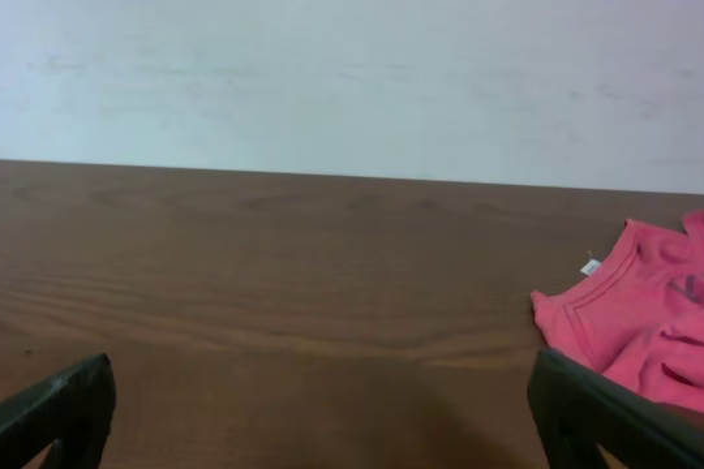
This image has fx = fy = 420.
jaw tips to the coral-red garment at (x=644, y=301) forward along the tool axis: 9.4 inches
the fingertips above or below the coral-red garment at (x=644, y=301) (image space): below
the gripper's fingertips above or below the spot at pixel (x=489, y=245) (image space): below
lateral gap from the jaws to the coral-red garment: 11.2 inches right
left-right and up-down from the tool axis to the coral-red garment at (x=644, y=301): 11.2 inches right, 5.4 inches down
